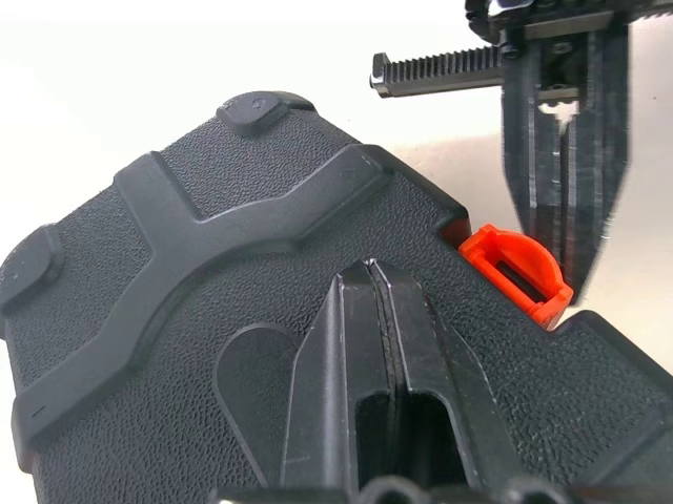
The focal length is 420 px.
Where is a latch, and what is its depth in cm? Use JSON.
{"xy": [514, 269], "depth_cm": 11.3}
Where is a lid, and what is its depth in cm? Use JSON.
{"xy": [211, 240], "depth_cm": 13.3}
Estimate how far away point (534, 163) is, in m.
0.110
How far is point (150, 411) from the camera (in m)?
0.113
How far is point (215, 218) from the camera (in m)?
0.139
